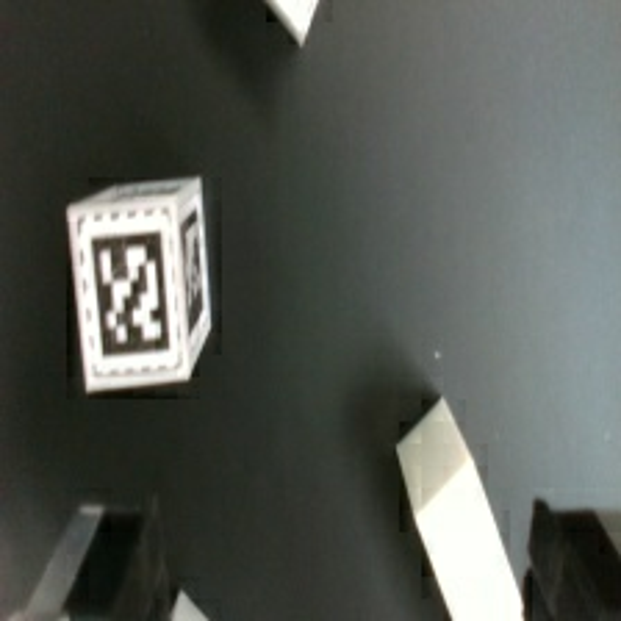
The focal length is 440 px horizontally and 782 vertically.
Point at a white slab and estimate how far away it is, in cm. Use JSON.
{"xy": [453, 519], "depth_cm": 13.7}
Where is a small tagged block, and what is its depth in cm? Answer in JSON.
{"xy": [140, 256], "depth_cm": 12.6}
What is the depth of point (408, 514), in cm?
17.0
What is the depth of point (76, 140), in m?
0.15
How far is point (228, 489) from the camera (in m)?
0.17
